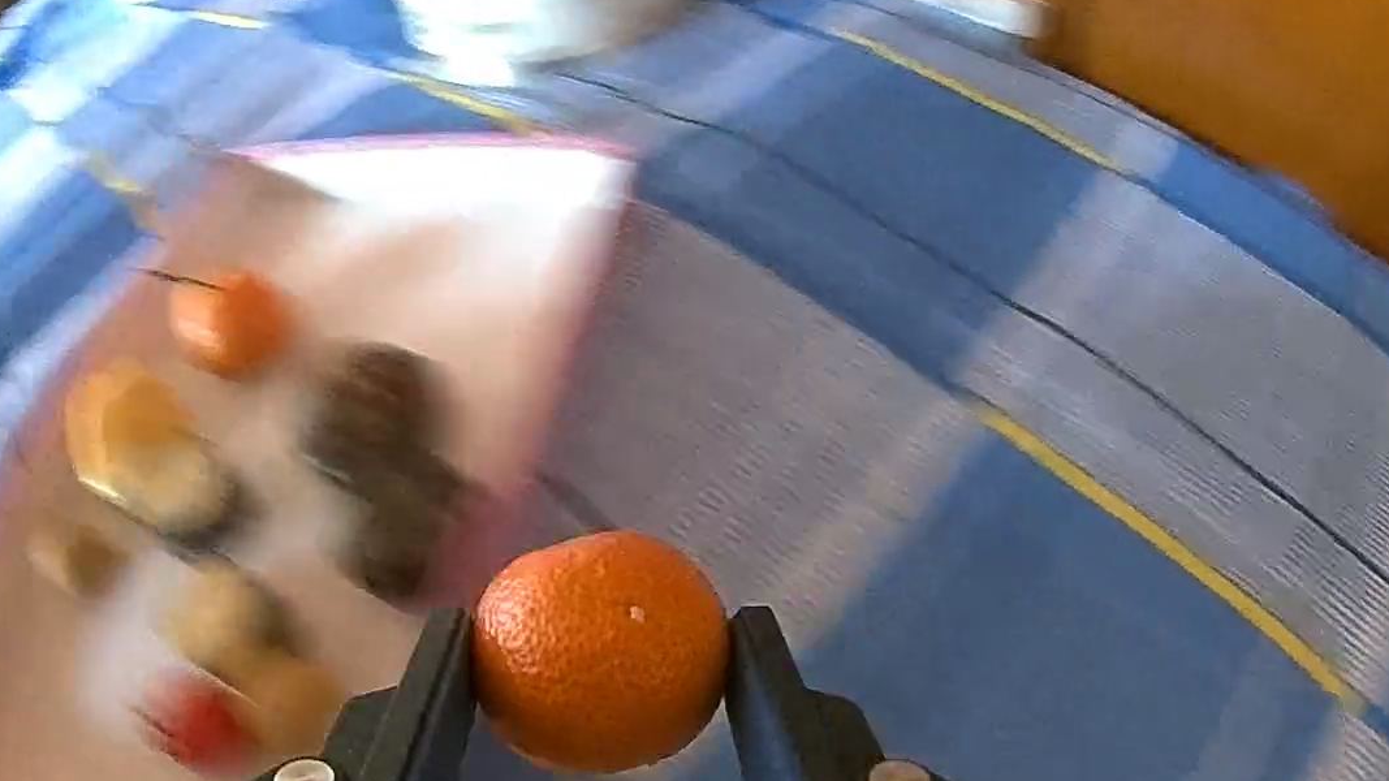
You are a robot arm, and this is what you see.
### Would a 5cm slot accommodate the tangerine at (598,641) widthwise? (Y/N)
Y

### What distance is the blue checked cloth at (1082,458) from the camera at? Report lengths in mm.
214mm

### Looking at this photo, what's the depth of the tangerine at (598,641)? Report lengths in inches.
4.1in

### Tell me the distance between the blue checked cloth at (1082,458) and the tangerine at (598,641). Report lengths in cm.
18.6cm

